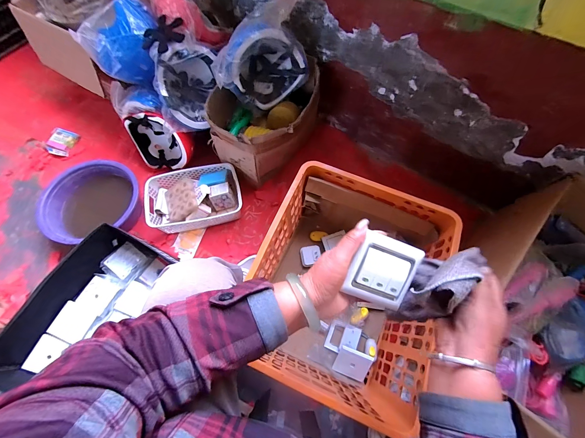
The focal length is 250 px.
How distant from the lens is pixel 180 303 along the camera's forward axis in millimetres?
296

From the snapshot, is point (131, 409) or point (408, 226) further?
point (408, 226)

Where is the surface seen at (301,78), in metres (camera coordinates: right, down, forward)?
(0.029, -0.438, 0.788)

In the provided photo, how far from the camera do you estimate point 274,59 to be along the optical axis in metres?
0.783

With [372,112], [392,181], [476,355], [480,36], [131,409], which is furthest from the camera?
[392,181]

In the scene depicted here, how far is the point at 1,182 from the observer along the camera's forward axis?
95.7 centimetres

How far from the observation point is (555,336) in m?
0.589

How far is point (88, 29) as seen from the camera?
25.27 inches

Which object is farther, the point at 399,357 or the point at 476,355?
the point at 399,357

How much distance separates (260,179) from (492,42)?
27.78 inches

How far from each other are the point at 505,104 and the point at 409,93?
0.761 ft

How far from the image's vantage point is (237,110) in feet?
2.793

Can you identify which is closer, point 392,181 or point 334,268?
point 334,268

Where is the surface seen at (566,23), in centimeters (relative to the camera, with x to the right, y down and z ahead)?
(51.0, -36.5, 47.1)

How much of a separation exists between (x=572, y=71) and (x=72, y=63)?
149.5 cm

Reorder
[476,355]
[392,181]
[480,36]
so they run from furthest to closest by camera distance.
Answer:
[392,181]
[480,36]
[476,355]

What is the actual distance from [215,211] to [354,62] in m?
0.631

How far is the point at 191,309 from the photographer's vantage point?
28.4cm

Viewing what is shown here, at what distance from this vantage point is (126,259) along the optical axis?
76.2 centimetres

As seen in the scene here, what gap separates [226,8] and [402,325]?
3.692 feet

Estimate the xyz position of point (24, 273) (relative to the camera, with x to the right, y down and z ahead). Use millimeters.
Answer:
(-884, 180, 832)

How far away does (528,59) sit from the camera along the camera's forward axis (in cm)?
54.1

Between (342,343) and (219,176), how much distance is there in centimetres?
65.2
